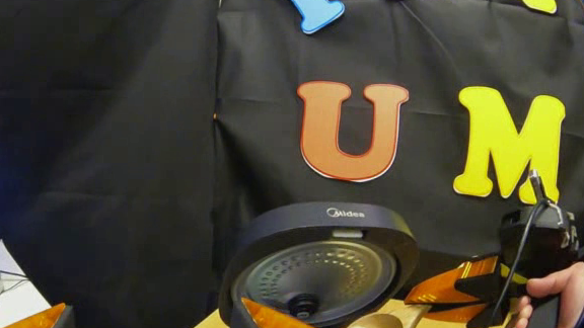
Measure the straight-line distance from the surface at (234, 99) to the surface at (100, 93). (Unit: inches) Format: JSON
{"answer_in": 17.1}
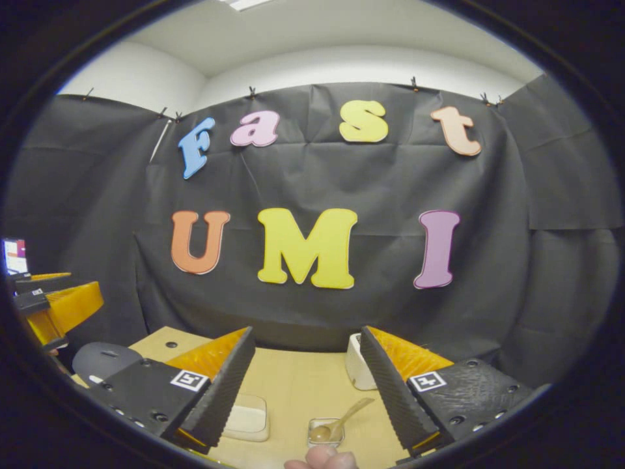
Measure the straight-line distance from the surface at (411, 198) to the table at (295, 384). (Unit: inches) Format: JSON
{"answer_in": 31.7}
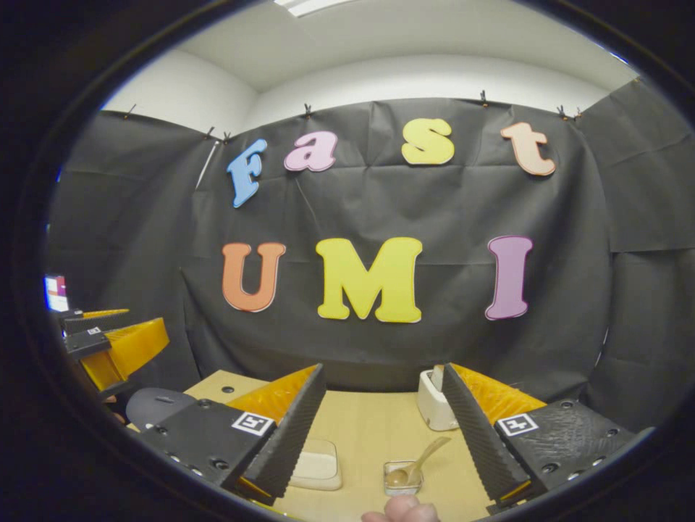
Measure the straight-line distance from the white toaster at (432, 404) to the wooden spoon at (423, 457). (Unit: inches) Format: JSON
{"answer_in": 6.9}
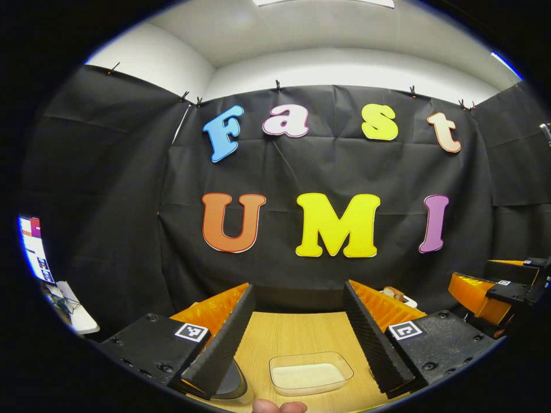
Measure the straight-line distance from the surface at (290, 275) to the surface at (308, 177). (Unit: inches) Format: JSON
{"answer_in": 17.4}
